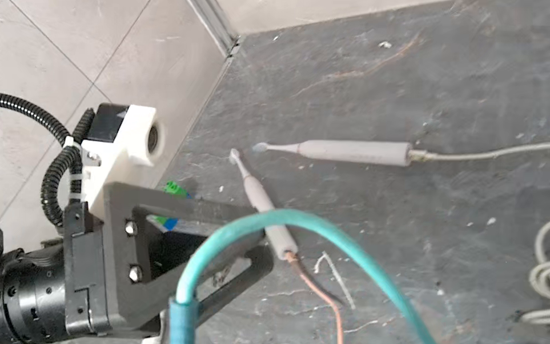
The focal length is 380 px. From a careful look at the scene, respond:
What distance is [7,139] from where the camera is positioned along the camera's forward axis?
0.530 metres

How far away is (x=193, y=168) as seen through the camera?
0.659 metres

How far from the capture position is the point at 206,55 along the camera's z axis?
2.693ft

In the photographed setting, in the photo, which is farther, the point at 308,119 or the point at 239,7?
the point at 239,7

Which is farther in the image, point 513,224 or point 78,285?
point 513,224

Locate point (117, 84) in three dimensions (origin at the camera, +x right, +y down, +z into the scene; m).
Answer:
(-0.292, -0.151, 0.667)

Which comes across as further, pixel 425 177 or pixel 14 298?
pixel 425 177

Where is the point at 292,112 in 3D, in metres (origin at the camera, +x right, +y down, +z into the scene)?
(0.020, -0.084, 0.616)

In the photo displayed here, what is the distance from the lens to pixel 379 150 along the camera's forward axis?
47.7 cm

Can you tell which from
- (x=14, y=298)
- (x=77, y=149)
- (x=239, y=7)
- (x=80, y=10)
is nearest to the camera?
(x=14, y=298)

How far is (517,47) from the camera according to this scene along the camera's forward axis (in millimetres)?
504

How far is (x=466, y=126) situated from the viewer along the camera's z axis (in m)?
0.474

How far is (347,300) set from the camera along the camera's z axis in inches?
16.50

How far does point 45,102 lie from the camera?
570 millimetres

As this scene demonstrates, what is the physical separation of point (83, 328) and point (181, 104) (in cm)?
66.2

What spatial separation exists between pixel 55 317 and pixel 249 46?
0.675m

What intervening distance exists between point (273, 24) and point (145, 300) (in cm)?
70.0

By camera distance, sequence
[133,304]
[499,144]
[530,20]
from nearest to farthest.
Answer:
[133,304]
[499,144]
[530,20]

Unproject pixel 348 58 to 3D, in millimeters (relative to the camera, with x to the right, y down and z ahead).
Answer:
(100, -158, 625)

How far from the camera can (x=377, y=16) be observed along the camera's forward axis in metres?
0.648

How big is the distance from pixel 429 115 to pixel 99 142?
39.4 cm

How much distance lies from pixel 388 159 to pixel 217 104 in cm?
36.1

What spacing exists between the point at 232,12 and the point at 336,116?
1.234ft
